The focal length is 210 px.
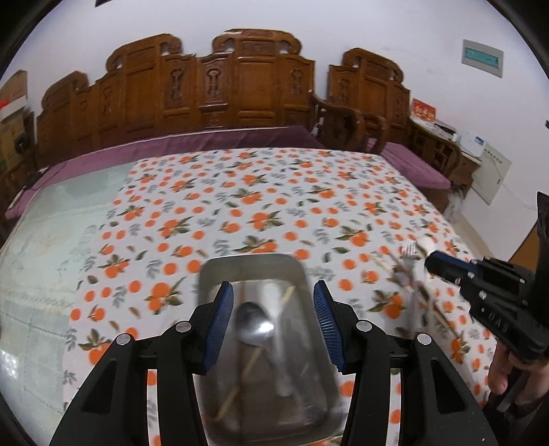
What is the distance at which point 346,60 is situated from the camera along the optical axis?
96.3 cm

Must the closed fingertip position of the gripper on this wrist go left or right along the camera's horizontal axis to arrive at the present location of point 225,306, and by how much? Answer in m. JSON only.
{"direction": "left", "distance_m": 0.024}

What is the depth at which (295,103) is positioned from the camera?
108.6cm

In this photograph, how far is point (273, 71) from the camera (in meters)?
0.964

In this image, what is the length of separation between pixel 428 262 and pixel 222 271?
23.0cm

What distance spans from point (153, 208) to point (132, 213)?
0.049m

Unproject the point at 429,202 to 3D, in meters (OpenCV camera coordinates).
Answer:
(0.460, -0.090, 0.496)

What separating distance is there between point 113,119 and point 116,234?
1145 millimetres

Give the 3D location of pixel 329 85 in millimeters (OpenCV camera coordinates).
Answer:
(351, -935, 1066)

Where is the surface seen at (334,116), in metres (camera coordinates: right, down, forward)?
(0.285, -0.554, 0.861)

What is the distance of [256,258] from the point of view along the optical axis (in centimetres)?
25.2

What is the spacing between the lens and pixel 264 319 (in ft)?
0.726

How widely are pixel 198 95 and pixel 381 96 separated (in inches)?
47.57

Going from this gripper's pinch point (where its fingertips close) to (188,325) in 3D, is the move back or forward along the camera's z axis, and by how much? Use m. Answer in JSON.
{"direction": "back", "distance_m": 0.056}

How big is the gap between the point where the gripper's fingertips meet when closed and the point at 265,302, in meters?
0.127

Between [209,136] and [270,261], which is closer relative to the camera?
[270,261]

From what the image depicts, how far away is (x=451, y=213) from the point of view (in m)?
1.308

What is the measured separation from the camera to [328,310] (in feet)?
0.292

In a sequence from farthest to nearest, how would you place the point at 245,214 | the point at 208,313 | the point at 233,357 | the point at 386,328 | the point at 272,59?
the point at 272,59 > the point at 245,214 > the point at 386,328 > the point at 233,357 > the point at 208,313

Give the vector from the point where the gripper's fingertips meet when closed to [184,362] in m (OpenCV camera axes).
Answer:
(-0.031, 0.010, -0.073)

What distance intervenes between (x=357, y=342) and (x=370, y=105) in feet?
5.105

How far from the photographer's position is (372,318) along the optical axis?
0.250m

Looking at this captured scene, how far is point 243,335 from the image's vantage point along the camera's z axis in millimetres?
214

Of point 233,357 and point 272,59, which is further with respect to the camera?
point 272,59

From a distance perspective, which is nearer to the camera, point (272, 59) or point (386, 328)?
point (386, 328)

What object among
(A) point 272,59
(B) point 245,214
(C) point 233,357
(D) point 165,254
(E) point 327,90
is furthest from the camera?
(E) point 327,90

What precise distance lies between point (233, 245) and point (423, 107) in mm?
1826
